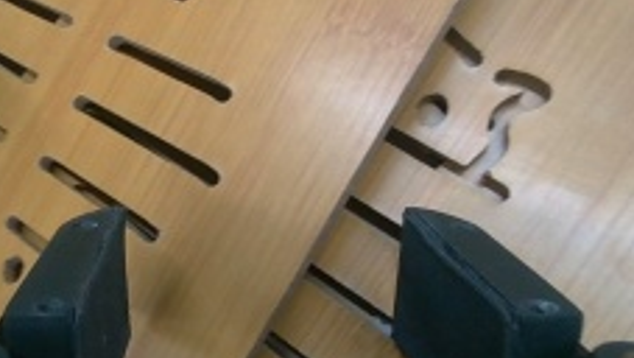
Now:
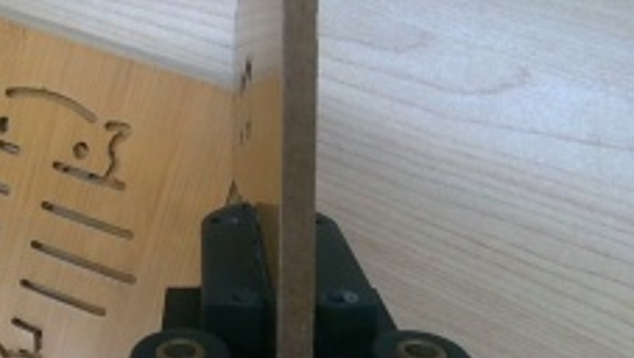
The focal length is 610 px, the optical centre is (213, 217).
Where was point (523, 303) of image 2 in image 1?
out of view
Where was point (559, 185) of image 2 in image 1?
out of view
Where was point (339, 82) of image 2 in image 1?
out of view
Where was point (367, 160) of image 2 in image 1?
out of view
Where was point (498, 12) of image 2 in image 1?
out of view
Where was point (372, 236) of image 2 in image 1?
out of view
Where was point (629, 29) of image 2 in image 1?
out of view
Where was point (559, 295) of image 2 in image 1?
out of view
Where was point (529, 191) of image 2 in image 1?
out of view
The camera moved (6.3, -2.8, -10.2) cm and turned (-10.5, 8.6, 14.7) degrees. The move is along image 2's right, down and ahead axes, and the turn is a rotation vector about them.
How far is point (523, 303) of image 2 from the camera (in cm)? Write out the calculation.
In image 1: out of view, so can't triangulate
Depth by eye ≈ 19.7 cm
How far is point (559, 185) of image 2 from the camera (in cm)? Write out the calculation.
In image 1: out of view, so can't triangulate
Depth by eye ≈ 19.2 cm
